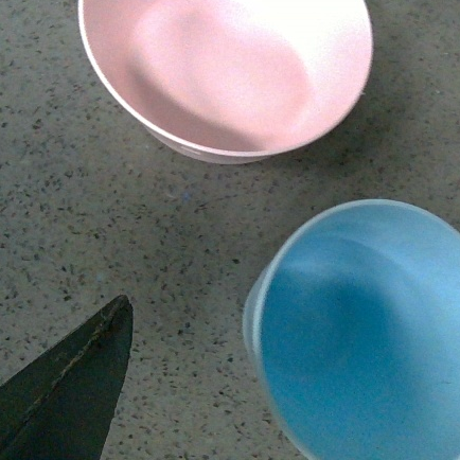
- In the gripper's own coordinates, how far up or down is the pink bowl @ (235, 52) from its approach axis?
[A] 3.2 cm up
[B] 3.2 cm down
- [A] 3.2 cm up
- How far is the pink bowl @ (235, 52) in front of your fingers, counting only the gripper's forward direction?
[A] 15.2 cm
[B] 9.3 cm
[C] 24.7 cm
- [A] 15.2 cm
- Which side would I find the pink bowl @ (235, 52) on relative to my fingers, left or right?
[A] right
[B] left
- [B] left
